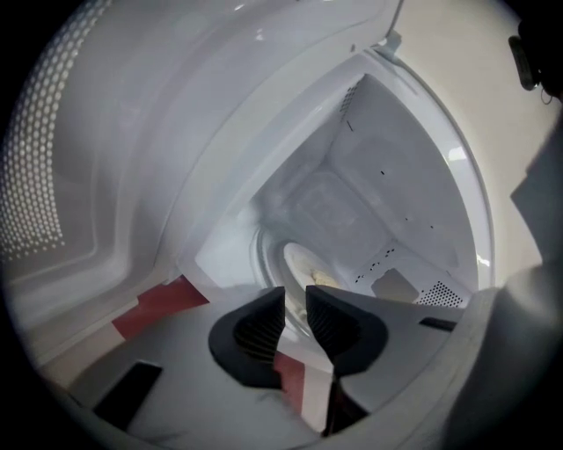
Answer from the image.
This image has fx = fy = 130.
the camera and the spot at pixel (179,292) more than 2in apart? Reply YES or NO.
YES

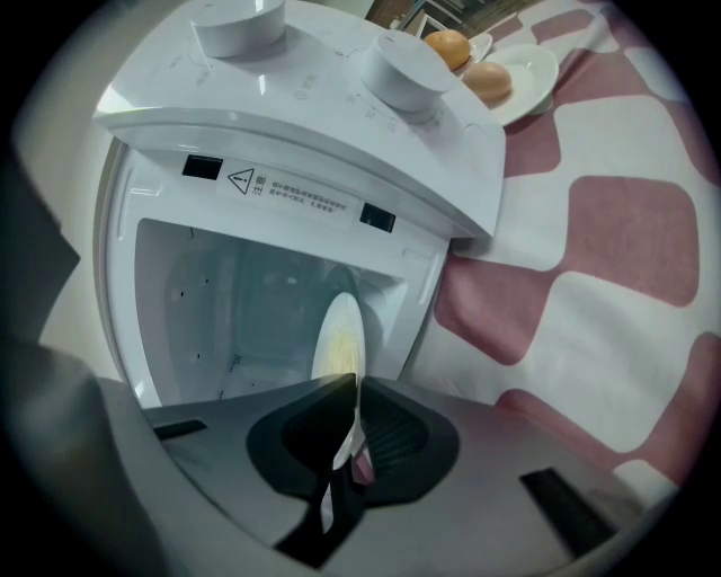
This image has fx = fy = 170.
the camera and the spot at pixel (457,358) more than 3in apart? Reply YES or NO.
YES

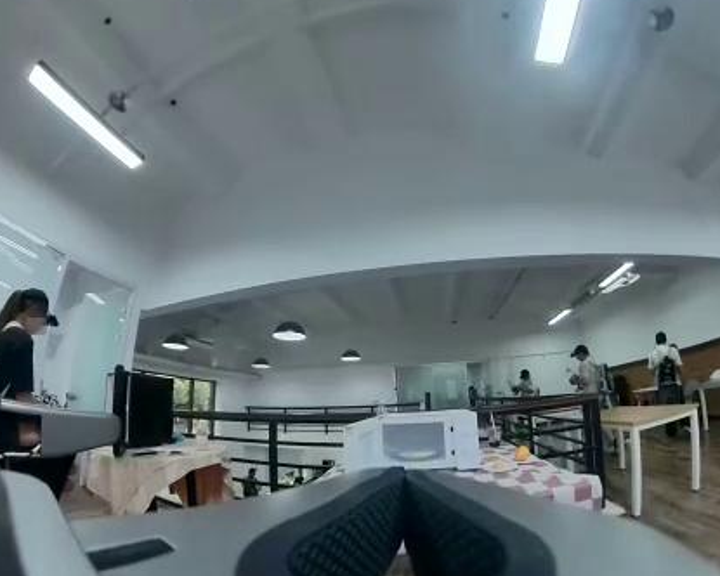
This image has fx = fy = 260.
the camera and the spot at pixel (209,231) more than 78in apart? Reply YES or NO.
YES

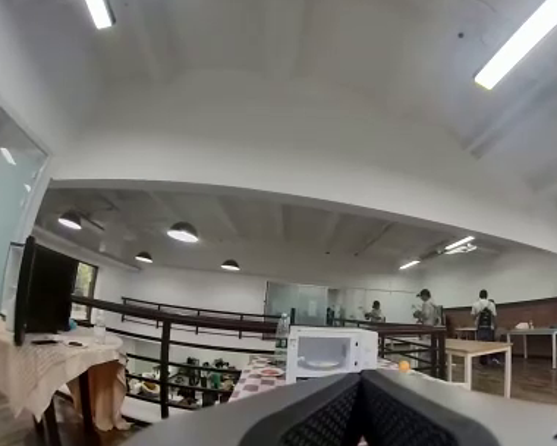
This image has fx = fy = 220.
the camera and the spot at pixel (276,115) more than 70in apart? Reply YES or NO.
YES

